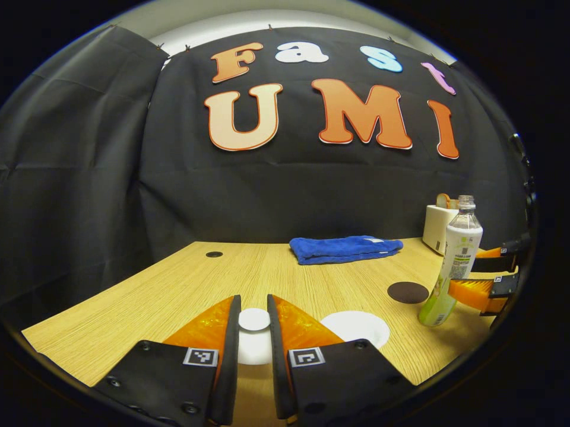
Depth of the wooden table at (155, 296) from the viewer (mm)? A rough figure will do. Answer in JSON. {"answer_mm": 292}
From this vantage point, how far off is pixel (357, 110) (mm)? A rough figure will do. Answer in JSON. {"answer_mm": 579}
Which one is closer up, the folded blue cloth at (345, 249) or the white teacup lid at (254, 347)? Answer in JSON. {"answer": "white teacup lid"}
